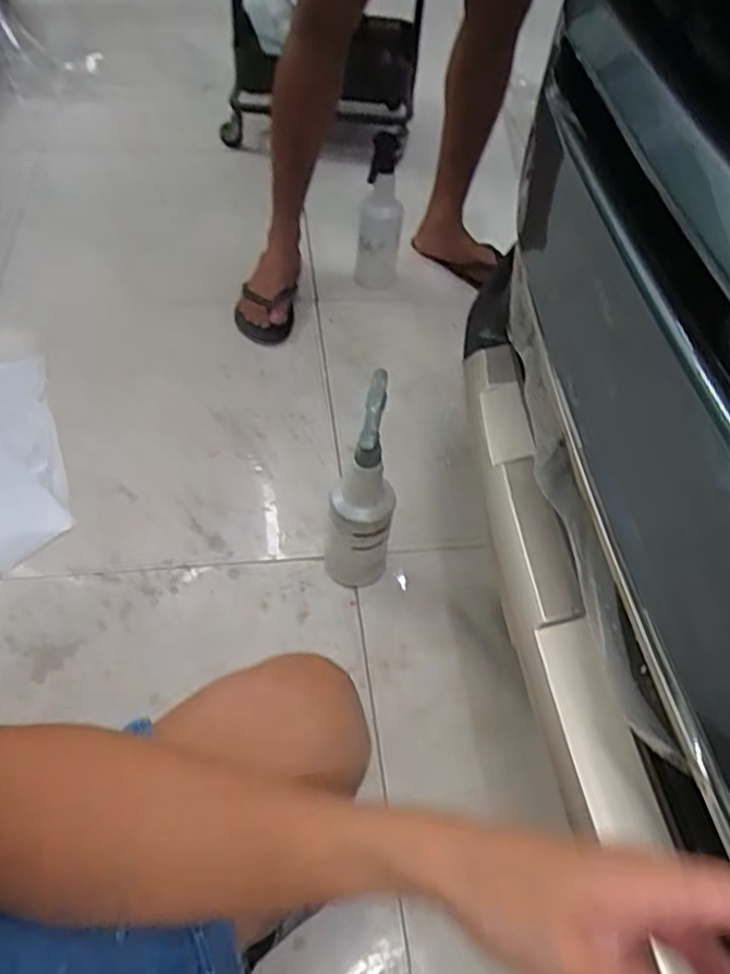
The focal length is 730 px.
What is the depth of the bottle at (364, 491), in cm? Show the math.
Endpoints: (377, 369), (358, 587)
Actual size ≈ 28.5 cm
Apparent size = √((377 − 358)² + (587 − 369)²) = 219 px
Distance = focal length × actual size ÷ apparent size = 730 × 28.5 ÷ 219 = 95.0 cm
